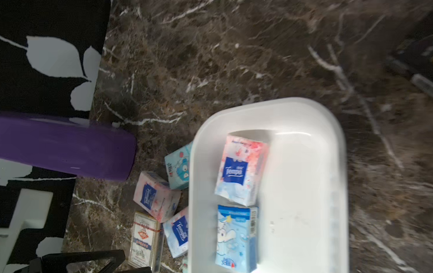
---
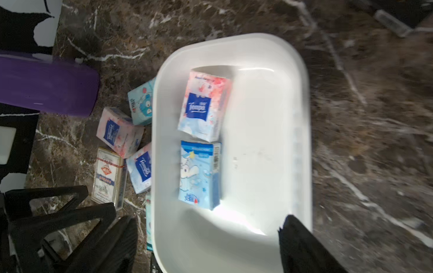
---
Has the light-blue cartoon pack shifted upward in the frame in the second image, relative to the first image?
yes

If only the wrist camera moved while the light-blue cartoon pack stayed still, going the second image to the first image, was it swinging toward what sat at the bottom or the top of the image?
the top

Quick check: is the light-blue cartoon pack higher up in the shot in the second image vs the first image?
yes

